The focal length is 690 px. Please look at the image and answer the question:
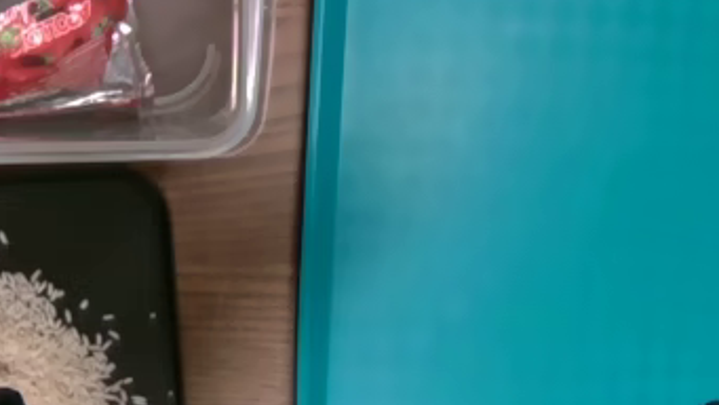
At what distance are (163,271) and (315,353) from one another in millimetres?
85

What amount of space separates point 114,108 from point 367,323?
0.526 ft

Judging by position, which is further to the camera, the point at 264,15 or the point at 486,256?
the point at 486,256

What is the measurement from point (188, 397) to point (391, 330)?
10.7 centimetres

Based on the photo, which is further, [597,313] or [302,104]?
[597,313]

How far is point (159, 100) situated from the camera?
0.321 m

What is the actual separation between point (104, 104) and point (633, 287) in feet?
0.924

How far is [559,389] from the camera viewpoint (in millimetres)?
369

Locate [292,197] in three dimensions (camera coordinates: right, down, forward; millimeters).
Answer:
(-33, -3, 339)

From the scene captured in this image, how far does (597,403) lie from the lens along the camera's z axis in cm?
37.2

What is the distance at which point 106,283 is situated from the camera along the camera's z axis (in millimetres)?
330

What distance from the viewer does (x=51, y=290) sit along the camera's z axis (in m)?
0.328

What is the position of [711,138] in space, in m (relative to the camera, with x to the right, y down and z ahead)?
(0.187, -0.034, 0.361)

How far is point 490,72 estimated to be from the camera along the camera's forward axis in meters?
0.342

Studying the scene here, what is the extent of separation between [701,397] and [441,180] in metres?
0.193

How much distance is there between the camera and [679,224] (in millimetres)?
365

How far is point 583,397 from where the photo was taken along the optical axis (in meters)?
0.371

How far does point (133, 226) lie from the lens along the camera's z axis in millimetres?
329

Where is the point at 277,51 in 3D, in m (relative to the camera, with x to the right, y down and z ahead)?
(-0.040, -0.073, 0.330)

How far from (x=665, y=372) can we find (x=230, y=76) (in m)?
0.279
